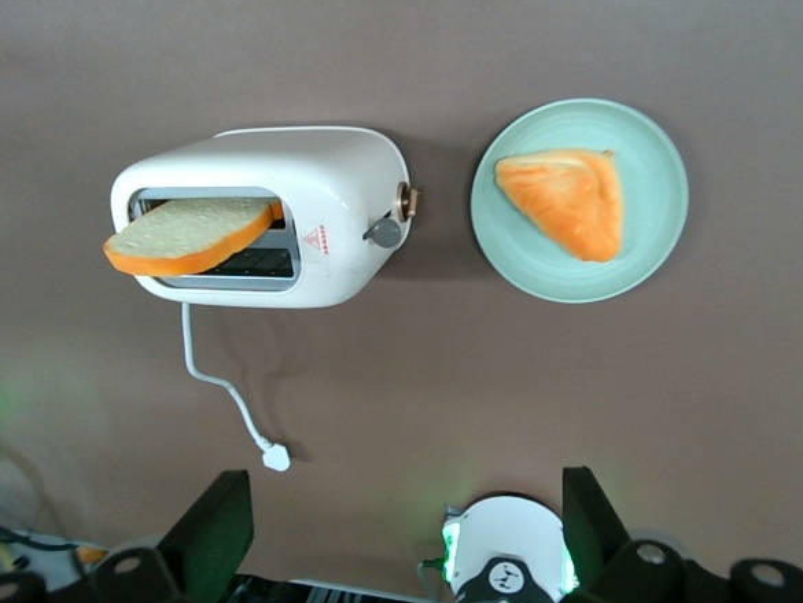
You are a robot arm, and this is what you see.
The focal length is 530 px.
Move the jaws to point at the plate located at (x=529, y=260): how far each way in inches?
right 3.7; up 1.0
I need the approach-axis distance from the fingertips to the plate located at (x=529, y=260). Answer in inches. Leave out the unit.
15.7
